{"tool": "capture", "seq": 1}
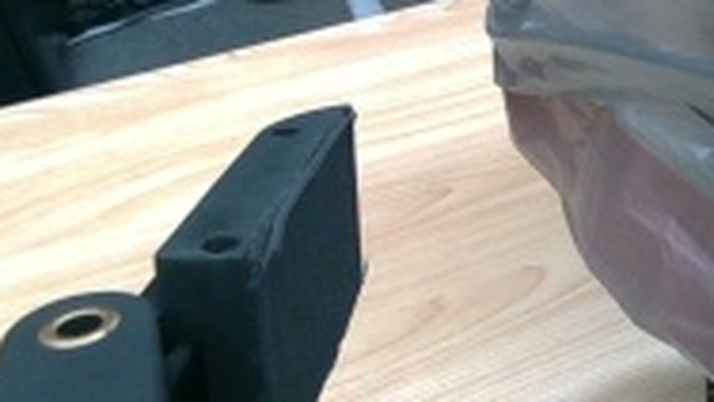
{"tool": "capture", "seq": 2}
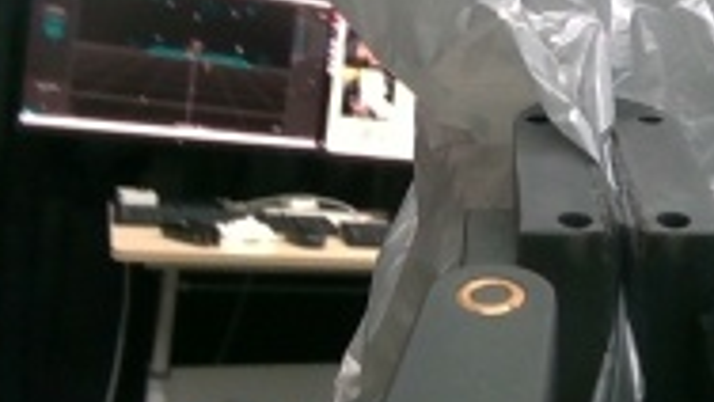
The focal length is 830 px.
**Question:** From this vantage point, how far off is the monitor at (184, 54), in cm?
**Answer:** 179.5 centimeters

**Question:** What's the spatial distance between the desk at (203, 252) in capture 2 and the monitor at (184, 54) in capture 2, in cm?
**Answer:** 50.9 centimeters

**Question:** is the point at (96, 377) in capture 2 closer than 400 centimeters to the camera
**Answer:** yes

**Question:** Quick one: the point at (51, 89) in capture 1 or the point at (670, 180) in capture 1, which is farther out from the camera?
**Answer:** the point at (51, 89) in capture 1

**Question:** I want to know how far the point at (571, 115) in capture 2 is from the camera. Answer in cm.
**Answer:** 10.4 centimeters

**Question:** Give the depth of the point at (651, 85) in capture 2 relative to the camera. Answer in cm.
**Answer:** 13.3 centimeters

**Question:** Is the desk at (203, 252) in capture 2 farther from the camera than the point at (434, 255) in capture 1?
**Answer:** yes

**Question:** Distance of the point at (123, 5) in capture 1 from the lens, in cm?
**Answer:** 200.1 centimeters

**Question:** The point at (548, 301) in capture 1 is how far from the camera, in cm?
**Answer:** 31.3 centimeters

